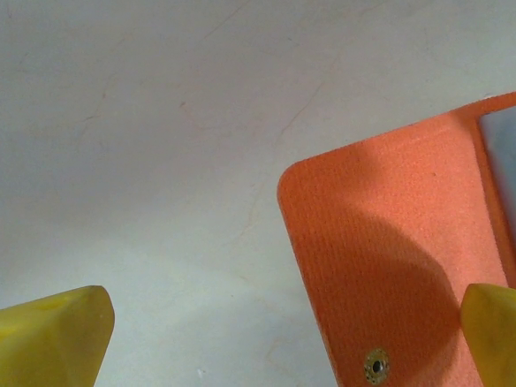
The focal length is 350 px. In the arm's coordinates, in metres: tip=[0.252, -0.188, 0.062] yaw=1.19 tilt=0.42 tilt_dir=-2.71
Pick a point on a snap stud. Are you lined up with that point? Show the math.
Snap stud: pixel (376, 367)
Going straight down, the gripper lands at: (321, 243)
Gap right in the image ≈ 0.025 m
Gap up in the image ≈ -0.007 m
Image right, in the arm's axes = (cos(yaw), sin(yaw)) = (cos(1.19), sin(1.19)) = (0.372, 0.928)
Image up, in the arm's axes = (-sin(yaw), cos(yaw)) = (-0.928, 0.372)
Move = gap right · image right + gap up · image up = 0.025 · (0.372, 0.928) + (-0.007) · (-0.928, 0.372) = (0.016, 0.021) m
Goal = tip + move = (0.252, -0.188) + (0.016, 0.021) = (0.268, -0.167) m
Distance to move = √(0.016² + 0.021²) = 0.026 m
Lined up (within 0.02 m)? 0.026 ≥ 0.02, so no
